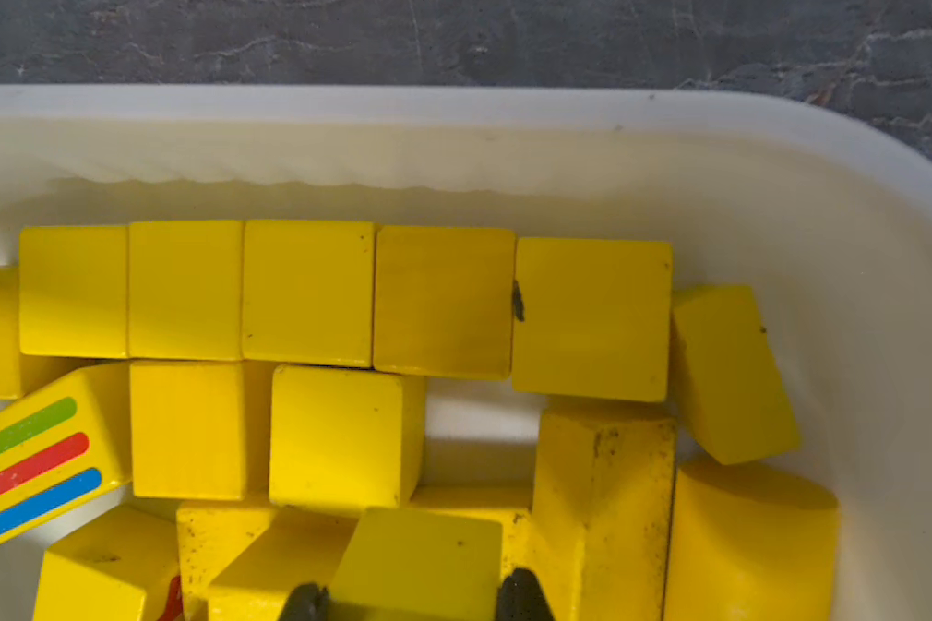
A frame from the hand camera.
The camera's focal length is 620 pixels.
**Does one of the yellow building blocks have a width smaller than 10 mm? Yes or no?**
no

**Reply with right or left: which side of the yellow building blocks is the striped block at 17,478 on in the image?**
left

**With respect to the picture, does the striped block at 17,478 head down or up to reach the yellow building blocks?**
up

